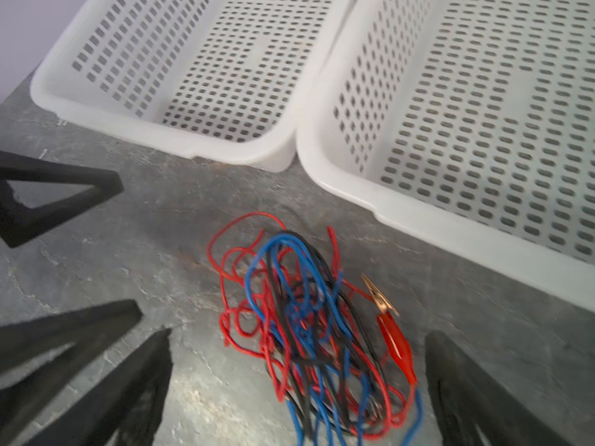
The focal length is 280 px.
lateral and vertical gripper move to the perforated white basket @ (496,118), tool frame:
right 18.0 centimeters, then up 2.7 centimeters
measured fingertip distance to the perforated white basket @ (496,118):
25.9 centimeters
